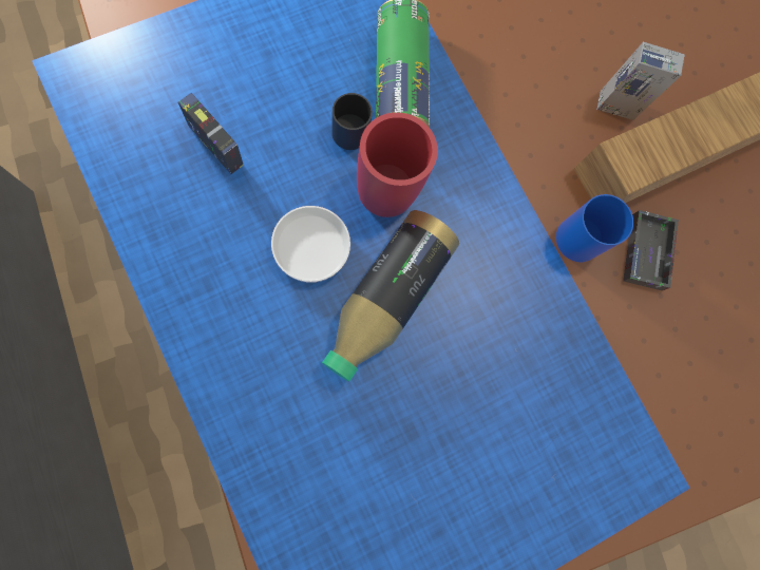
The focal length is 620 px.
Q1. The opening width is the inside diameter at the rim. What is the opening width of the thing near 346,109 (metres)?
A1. 0.035 metres.

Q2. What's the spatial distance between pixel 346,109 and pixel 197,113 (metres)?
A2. 0.144 metres.

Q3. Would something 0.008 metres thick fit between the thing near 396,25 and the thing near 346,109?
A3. Nope.

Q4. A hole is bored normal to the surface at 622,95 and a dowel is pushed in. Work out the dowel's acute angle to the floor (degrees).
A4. 0°.

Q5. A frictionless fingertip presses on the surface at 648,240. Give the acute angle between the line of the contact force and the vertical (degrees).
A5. 0°.

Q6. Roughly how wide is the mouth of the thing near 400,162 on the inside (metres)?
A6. 0.057 metres.

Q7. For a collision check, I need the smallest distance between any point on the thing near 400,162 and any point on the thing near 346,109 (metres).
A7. 0.019 metres.

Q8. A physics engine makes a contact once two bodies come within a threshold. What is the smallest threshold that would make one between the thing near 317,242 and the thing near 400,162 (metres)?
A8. 0.029 metres.

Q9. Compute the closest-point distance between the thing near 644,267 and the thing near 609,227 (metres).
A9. 0.028 metres.

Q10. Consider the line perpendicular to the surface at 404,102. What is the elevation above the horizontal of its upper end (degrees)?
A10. 87°.

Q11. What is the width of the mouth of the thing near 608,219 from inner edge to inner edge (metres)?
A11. 0.046 metres.

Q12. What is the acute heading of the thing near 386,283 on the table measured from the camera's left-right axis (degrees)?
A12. 56°.

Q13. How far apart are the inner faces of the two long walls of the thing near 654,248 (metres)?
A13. 0.036 metres.

